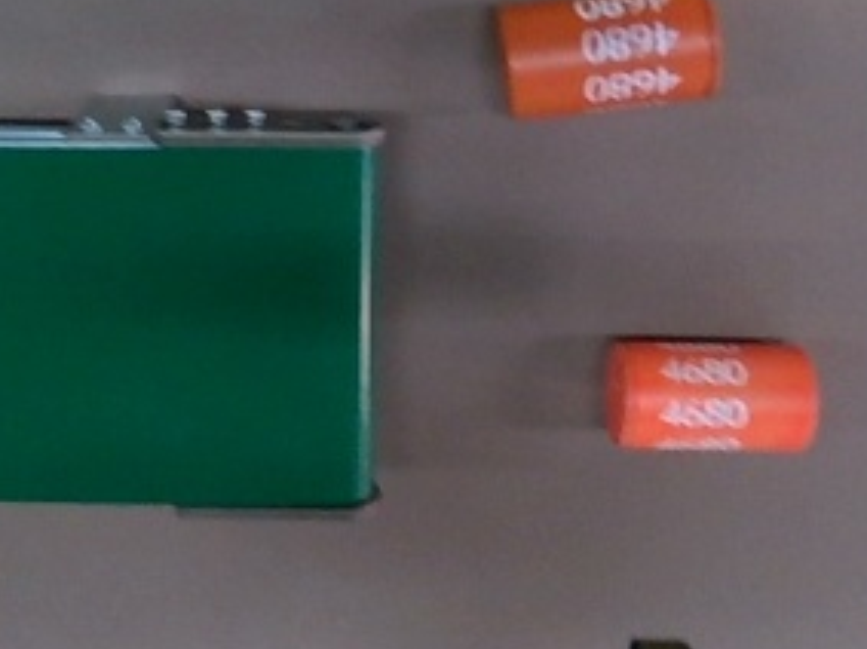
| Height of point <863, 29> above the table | 0.0 centimetres |
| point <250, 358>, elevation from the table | 6.9 centimetres |
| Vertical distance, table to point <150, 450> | 7.1 centimetres |
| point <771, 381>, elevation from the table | 3.6 centimetres |
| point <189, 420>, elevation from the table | 7.0 centimetres |
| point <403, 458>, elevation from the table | 0.0 centimetres |
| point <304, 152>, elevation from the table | 6.8 centimetres |
